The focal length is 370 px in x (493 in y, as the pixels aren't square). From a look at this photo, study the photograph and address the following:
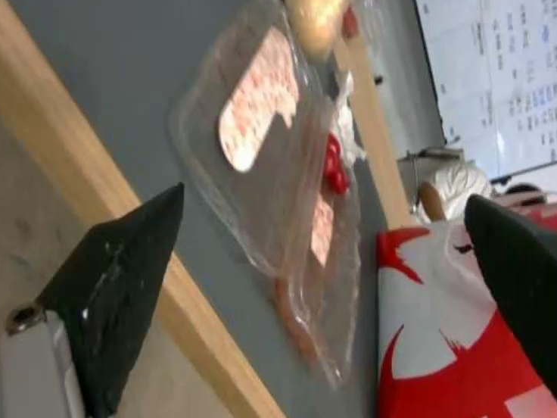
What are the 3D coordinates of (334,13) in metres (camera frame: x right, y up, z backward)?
(0.060, 0.157, -0.390)

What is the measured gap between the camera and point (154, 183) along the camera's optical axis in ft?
0.633

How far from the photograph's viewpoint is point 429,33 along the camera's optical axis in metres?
2.732

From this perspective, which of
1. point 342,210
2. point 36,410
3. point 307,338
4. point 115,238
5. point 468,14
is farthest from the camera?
point 468,14

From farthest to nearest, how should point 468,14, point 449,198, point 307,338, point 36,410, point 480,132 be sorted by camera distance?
point 480,132 → point 468,14 → point 449,198 → point 307,338 → point 36,410

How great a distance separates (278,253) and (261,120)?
79 mm

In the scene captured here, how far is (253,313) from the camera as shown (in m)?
0.251

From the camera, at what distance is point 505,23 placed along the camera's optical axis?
2559mm

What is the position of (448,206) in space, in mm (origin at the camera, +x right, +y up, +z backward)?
(992, 13, -2109)

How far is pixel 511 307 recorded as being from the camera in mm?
100

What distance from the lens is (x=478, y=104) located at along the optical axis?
9.605ft

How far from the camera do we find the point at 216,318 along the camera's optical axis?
0.219m

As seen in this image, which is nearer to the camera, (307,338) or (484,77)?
(307,338)

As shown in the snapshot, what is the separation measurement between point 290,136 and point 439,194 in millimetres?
1953

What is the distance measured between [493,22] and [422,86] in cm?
65.8

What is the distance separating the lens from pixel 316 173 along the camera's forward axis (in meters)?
0.343

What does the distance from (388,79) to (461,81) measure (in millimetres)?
586

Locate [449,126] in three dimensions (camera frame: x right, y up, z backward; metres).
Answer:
(1.465, 0.531, -3.096)

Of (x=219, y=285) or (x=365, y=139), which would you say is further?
(x=365, y=139)

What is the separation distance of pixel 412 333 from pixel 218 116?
31.7 centimetres

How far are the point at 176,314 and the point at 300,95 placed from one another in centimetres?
22.7

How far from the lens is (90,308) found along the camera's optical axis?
0.077 metres

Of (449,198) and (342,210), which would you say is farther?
(449,198)
